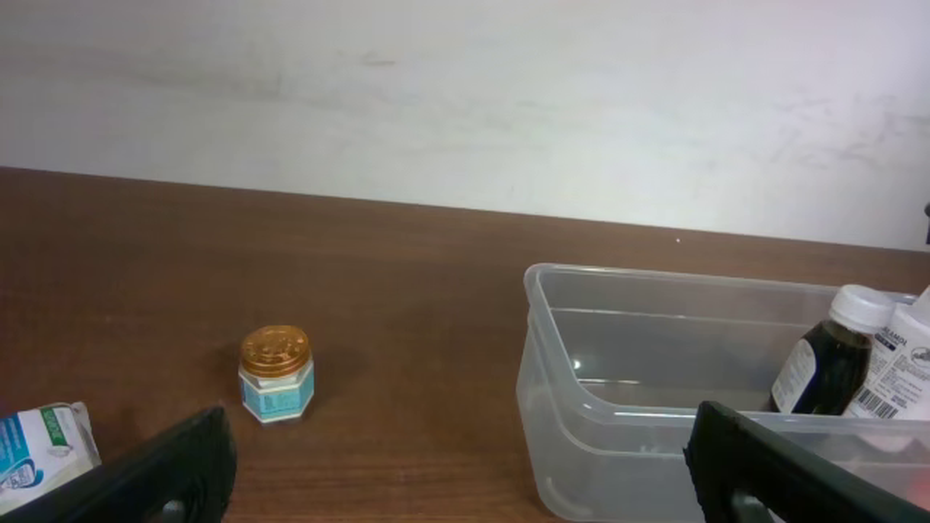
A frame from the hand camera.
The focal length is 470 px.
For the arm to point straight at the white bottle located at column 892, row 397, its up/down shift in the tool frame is 6.1 inches down.
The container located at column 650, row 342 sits 11.4 inches from the gripper's fingertips.
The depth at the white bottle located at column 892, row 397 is 12.8 inches.
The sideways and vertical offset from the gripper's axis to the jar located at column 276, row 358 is 4.4 inches left and 3.9 inches down.
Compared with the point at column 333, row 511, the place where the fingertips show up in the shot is higher.
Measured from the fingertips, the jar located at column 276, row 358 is 8.4 inches away.
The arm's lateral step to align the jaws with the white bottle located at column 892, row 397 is 11.7 inches right.
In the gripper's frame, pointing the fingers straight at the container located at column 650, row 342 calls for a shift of 5.4 inches right and 5.3 inches down.
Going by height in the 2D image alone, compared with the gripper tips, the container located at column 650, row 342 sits higher.
